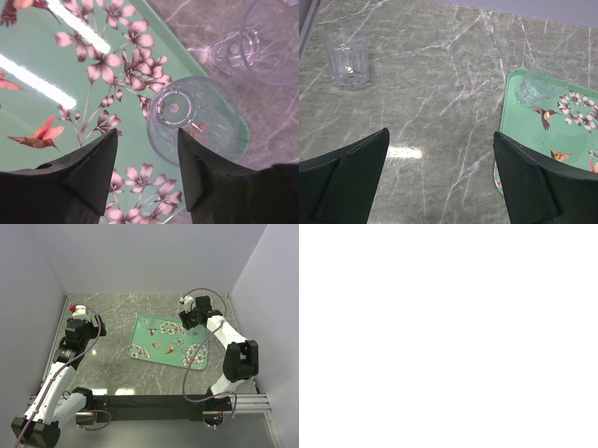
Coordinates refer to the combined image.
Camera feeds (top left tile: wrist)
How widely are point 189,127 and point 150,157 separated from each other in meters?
0.070

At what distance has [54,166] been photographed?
0.245 feet

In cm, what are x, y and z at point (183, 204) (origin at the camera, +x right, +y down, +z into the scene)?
(4.5, 14.1, 27.5)

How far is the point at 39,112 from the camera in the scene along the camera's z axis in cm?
23.5

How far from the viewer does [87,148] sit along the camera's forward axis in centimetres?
10.0

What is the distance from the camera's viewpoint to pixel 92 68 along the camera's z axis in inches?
9.02

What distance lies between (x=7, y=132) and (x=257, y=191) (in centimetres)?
29.1

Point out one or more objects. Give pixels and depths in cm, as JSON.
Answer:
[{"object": "tray", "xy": [42, 60], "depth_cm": 22.3}]

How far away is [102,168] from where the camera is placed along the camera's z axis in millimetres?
107

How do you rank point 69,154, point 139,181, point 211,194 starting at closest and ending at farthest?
point 211,194 < point 69,154 < point 139,181

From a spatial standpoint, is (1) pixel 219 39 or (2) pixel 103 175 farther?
(1) pixel 219 39

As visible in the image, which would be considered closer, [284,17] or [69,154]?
[69,154]

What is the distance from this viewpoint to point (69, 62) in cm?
22.6

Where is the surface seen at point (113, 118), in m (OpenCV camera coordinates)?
(-0.052, 0.010, 0.244)

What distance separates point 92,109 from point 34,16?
12.6 centimetres

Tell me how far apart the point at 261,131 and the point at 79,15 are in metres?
0.291

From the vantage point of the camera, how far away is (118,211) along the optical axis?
0.896 ft

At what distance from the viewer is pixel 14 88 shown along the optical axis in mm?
227
